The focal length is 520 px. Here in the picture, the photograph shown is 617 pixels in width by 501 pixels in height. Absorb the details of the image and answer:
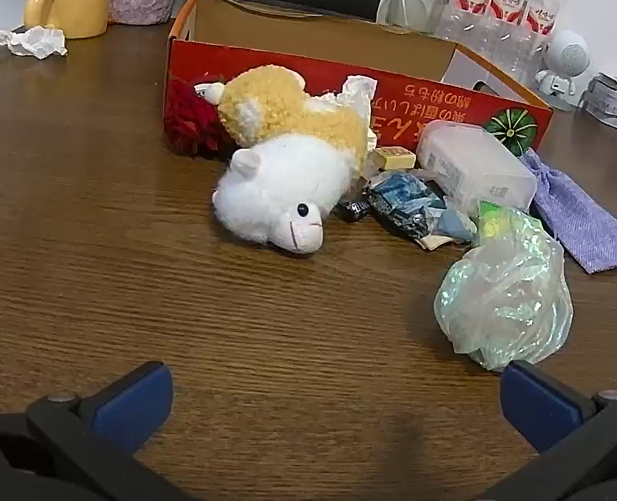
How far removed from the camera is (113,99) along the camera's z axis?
413 mm

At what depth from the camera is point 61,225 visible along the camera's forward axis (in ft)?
0.86

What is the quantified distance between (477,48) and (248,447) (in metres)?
0.74

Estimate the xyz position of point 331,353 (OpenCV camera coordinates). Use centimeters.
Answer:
(1.0, 4.6, 22.7)

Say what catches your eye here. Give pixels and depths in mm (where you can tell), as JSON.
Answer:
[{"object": "red cardboard box", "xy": [409, 103], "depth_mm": 391}, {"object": "crumpled clear plastic bag", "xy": [506, 301]}, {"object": "blue wrapper", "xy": [406, 204], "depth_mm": 318}, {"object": "purple cloth pouch", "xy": [589, 215], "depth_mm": 361}, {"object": "clear plastic case", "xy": [472, 166]}]

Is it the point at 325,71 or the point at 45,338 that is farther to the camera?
the point at 325,71

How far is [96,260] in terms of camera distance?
9.62 inches

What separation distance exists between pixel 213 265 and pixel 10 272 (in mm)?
105

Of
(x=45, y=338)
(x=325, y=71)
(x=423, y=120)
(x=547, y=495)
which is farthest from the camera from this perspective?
(x=423, y=120)

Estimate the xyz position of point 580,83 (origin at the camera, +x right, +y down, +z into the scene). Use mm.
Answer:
(495, -305, 818)

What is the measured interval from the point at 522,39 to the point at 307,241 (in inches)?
26.11

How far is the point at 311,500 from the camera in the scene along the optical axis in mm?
166

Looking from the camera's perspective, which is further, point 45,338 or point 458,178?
point 458,178

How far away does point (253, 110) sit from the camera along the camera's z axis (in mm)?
307

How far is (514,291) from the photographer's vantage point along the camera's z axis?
0.21m

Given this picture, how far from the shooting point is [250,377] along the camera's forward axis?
0.681 feet

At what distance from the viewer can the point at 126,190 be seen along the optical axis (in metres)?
0.30

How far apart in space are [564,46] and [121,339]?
79.9 cm
